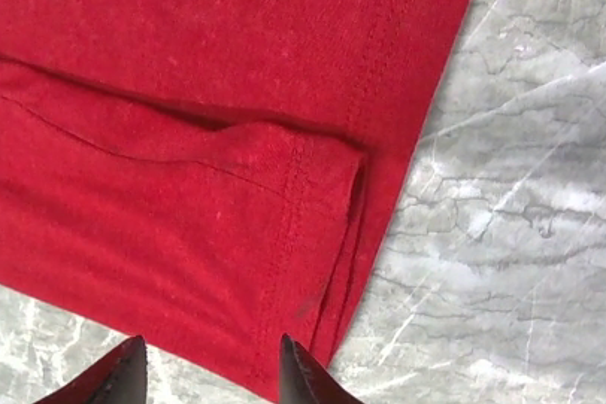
how far sideways is the red cloth seen at (151, 125) from the tool tip
Use cm. Return JSON. Use signs: + is right. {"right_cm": -2.6}
Along the gripper's pointing direction, would the red cloth seen at (151, 125) lie beyond a 6.9 cm advance? Return JSON. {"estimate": true}
